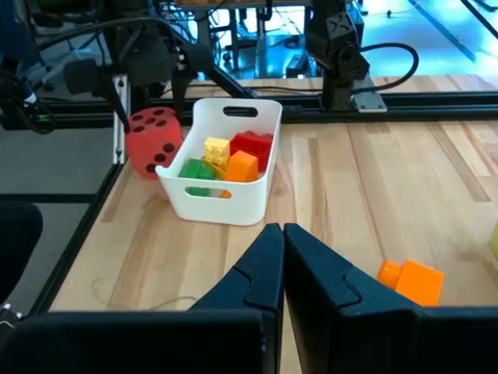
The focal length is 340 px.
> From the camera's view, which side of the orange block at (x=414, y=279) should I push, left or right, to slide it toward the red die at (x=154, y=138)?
Right.
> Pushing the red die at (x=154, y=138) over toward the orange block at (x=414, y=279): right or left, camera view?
Right.
